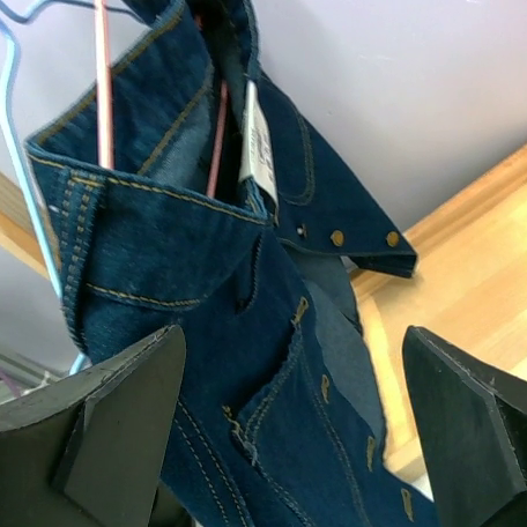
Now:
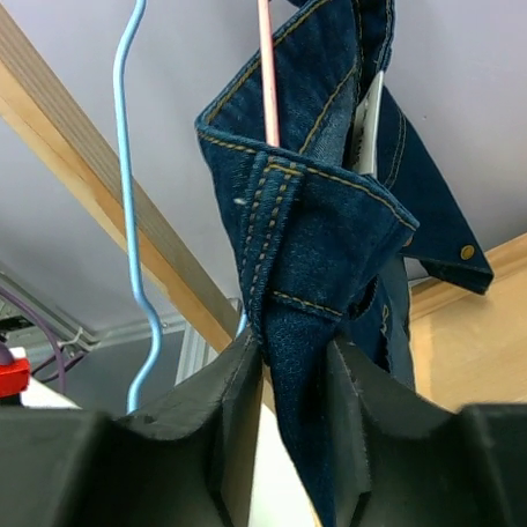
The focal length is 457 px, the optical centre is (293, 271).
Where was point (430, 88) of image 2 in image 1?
[327, 84]
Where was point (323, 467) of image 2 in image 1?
moved
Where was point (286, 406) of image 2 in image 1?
moved
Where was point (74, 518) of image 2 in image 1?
on the gripper
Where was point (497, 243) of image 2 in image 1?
[426, 217]
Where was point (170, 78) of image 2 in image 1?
hidden
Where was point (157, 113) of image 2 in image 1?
hidden
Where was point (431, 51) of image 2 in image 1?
[320, 51]
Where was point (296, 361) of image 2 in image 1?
moved
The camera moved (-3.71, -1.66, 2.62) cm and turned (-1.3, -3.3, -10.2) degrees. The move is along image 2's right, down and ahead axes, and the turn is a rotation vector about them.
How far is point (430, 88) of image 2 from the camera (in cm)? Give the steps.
Match in image 1: (327, 84)
Lens distortion: small
Corrected for the turn = (327, 84) rotated by (1.3, 3.3, 10.2) degrees = (388, 82)
Shift in x = 388 - 430 = -42 px
Pixels from centre = 388 - 293 = 95 px
Depth = (focal length · move right - pixels from centre · move ahead) / shift = (457 · (-3.71) - 95 · 2.62) / (-42) = (-1695.47 - 248.9) / (-42) = -1944.37 / (-42) = 46.3 cm
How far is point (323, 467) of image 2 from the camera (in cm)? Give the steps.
Match in image 1: it moved, so can't triangulate
Estimated depth ≈ 13.4 cm
